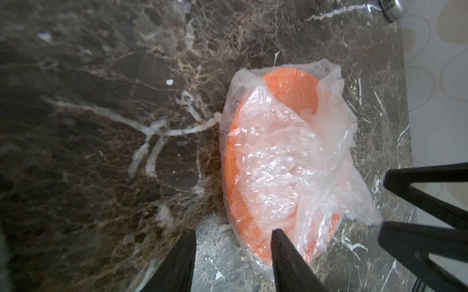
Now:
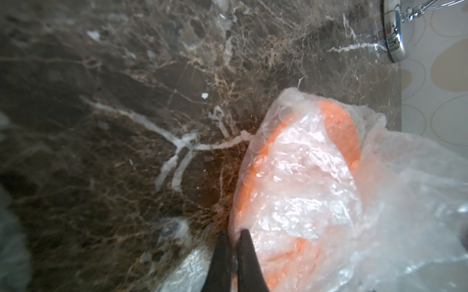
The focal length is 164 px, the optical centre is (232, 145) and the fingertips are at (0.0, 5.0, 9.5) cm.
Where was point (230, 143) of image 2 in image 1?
[203, 126]
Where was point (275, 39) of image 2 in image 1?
[242, 15]
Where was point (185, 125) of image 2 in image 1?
[152, 114]
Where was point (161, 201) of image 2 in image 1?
[137, 187]
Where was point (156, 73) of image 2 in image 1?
[115, 66]
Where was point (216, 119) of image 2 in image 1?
[185, 104]
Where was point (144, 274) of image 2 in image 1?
[129, 254]
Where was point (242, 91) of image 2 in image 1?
[210, 73]
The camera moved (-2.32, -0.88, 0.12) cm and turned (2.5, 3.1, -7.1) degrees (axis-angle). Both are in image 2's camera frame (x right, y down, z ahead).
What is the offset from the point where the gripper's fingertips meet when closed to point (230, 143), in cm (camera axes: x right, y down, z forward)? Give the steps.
Match in image 1: (203, 126)
Lens distortion: small
Corrected for the turn = (203, 126) rotated by (-2.5, -3.1, 7.1) degrees = (196, 129)
Shift in x = 196 − 230 = -34 px
Pixels from centre = 196 − 232 = -36 px
Depth = (focal length × move right − pixels from centre × move ahead) / shift = (164 × (-2.32) − (-36) × 0.12) / (-34) = (-380.48 − (-4.32)) / (-34) = -376.16 / (-34) = 11.1 cm
Right of the camera = (x − centre x) × depth / focal length = (230 − 232) × 11.1 / 164 = -0.1 cm
Down from the camera = (y − centre y) × depth / focal length = (143 − 145) × 11.1 / 164 = -0.1 cm
Offset = (right, down, depth) − fingertips = (-0.1, -0.1, 11.1) − (0.0, 5.0, 9.5) = (-0.1, -5.1, 1.6) cm
Would the fingertips close on that exact spot? no
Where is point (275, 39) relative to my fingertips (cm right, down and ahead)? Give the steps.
Match in image 1: (242, 15)
Lens distortion: small
Corrected for the turn = (242, 15) rotated by (-2.5, -3.1, 7.1) degrees = (248, 28)
Shift in x = 248 − 275 = -27 px
Pixels from centre = 248 − 232 = 16 px
Depth = (focal length × move right − pixels from centre × move ahead) / shift = (164 × (-2.32) − 16 × 0.12) / (-27) = (-380.48 − 1.92) / (-27) = -382.4 / (-27) = 14.2 cm
Right of the camera ≈ 3.8 cm
Down from the camera ≈ -8.7 cm
Offset = (right, down, depth) − fingertips = (3.8, -8.7, 14.2) − (0.0, 5.0, 9.5) = (3.8, -13.7, 4.7) cm
Would the fingertips close on that exact spot? no
